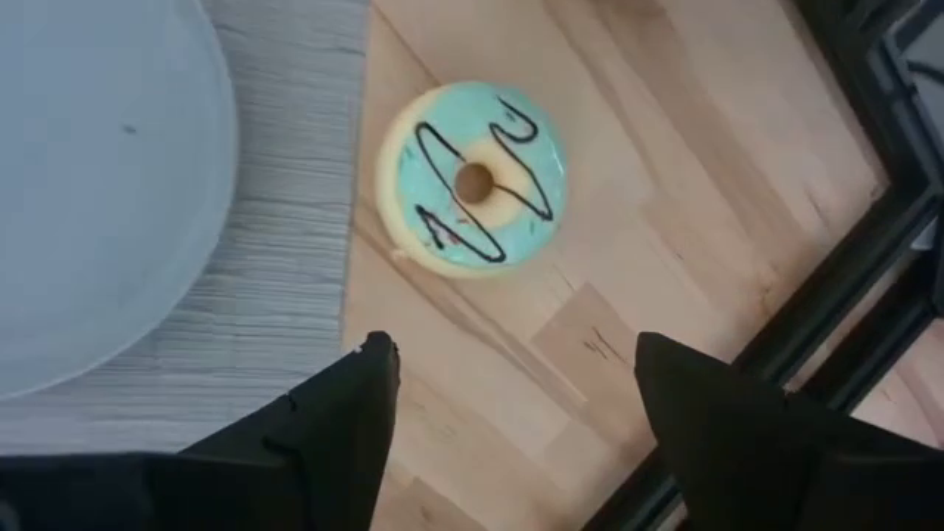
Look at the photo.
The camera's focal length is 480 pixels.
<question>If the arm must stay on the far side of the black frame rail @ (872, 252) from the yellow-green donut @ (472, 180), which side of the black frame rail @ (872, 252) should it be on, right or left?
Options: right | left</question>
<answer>right</answer>
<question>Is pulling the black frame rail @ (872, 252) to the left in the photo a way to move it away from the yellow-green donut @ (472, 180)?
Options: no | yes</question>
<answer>no</answer>
